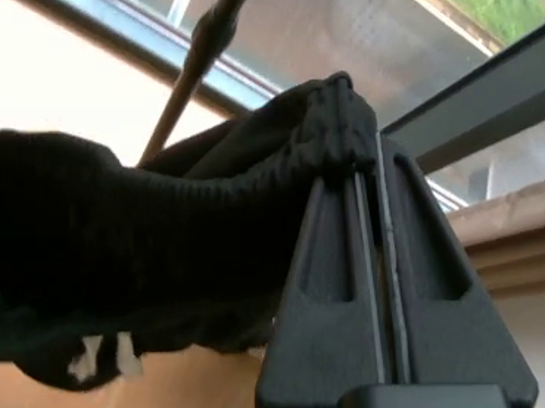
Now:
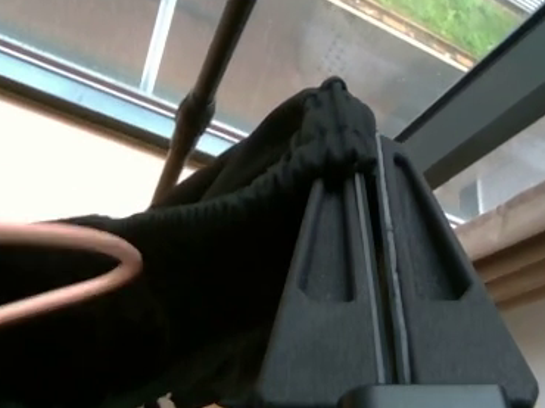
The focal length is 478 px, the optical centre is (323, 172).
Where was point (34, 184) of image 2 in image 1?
[42, 96]
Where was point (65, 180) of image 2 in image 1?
[73, 97]
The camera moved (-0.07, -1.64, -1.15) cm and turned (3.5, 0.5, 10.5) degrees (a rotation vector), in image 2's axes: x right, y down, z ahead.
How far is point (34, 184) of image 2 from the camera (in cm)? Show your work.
In image 1: (42, 96)
Lens distortion: small
Without the rotation = (42, 96) rotated by (-3.5, -0.5, -10.5) degrees = (31, 178)
Shift in y = 178 − 184 = -6 px, too small to triangulate
Estimated depth ≈ 106.3 cm
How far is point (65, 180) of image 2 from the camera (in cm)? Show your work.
In image 1: (73, 97)
Lens distortion: small
Without the rotation = (73, 97) rotated by (-3.5, -0.5, -10.5) degrees = (62, 173)
Shift in y = 173 − 180 = -7 px, too small to triangulate
Estimated depth ≈ 109.6 cm
